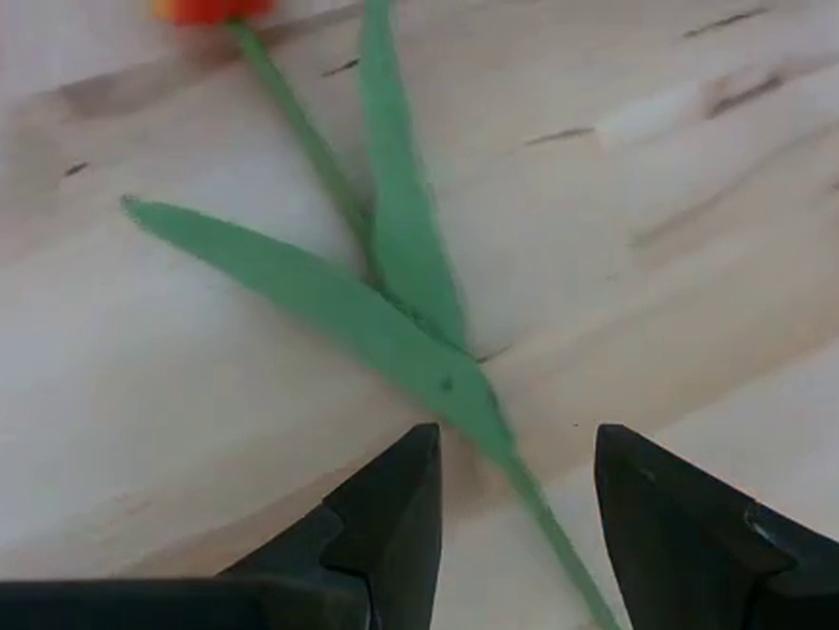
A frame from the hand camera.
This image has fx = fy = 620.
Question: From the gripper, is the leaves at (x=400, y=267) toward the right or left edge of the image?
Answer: Left.

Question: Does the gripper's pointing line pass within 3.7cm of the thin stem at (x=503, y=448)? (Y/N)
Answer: Y.

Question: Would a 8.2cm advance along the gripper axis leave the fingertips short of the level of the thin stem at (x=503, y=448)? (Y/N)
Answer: N.

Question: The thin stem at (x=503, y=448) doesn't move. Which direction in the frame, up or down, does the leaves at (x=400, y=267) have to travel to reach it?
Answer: Down.

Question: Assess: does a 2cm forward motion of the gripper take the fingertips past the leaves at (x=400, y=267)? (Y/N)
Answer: N.

